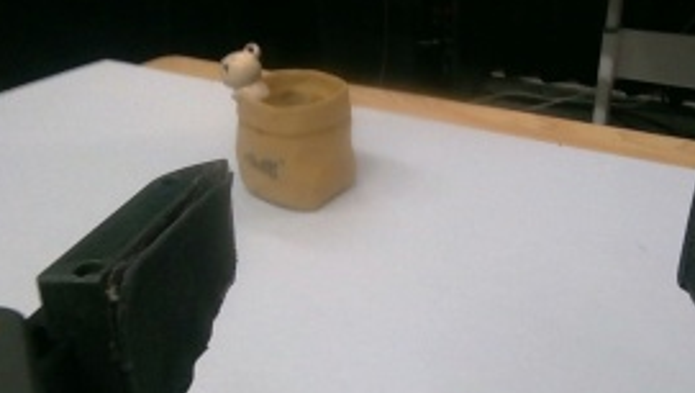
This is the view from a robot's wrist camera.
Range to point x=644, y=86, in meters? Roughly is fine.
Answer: 1.89 m.
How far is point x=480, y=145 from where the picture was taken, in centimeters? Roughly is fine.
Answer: 45 cm.
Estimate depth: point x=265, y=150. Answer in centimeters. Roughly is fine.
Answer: 37 cm.
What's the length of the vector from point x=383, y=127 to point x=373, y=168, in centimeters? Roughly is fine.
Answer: 8 cm.
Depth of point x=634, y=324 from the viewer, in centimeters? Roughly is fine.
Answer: 26 cm.
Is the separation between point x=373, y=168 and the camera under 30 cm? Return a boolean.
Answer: False
